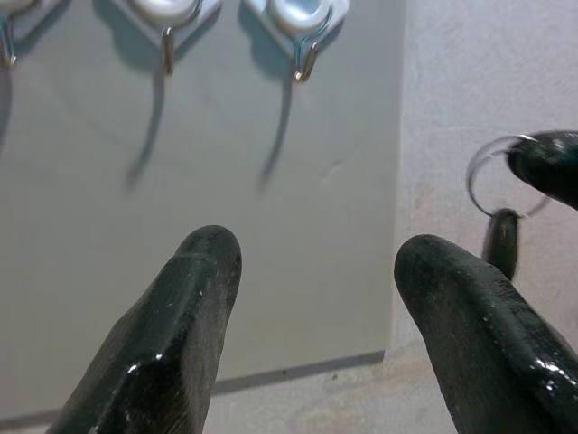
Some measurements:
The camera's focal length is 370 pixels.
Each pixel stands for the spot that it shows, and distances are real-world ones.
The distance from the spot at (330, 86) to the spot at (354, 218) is 7.8 cm.
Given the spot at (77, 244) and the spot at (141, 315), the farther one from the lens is the spot at (77, 244).
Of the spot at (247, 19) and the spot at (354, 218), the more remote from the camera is the spot at (354, 218).
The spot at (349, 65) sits 20.2 cm from the camera.
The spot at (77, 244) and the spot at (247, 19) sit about 13.9 cm from each other.
